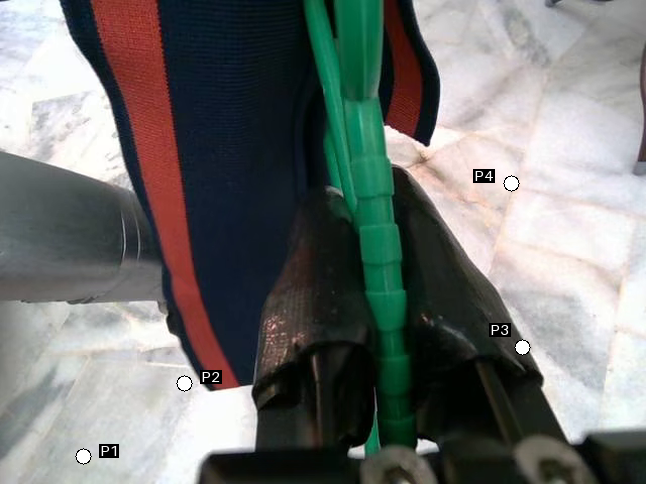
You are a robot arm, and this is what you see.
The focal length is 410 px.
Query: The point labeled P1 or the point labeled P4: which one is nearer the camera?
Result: point labeled P1
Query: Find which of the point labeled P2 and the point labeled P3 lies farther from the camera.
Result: point labeled P2
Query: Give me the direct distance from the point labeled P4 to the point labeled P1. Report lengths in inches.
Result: 41.6
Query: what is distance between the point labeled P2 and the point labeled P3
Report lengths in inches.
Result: 33.4
